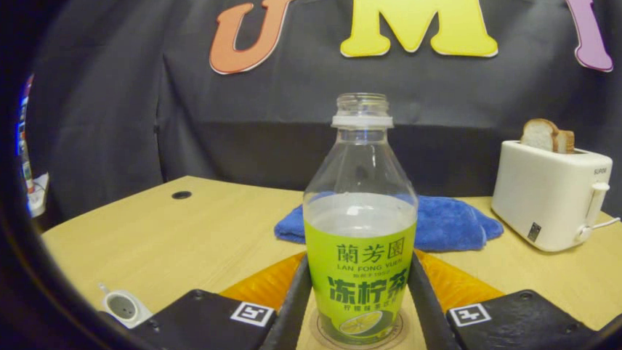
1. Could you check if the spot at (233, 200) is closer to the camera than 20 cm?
No.
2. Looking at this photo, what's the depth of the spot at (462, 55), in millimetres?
It's 347 mm away.
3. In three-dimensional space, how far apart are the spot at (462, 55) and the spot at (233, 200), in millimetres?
Straight line: 635 mm.
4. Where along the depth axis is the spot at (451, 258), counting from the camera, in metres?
Around 0.261 m.
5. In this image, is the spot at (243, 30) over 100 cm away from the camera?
No.
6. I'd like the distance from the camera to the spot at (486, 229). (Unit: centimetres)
Roughly 28.7 cm.
